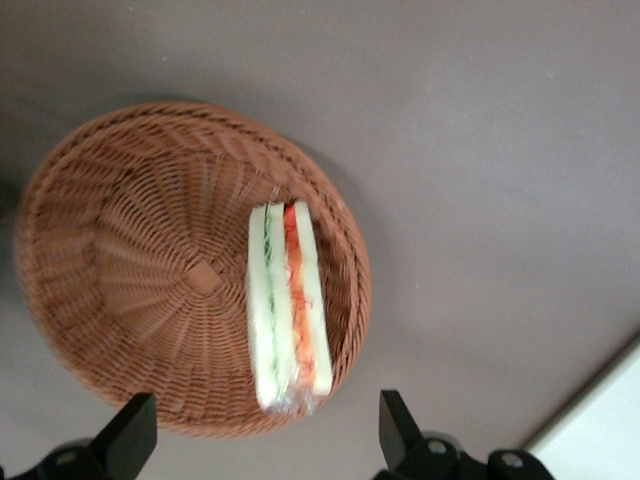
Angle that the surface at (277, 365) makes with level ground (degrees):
47°
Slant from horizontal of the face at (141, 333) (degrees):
2°
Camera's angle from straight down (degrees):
18°
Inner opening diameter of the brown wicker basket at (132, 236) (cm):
27.2 centimeters
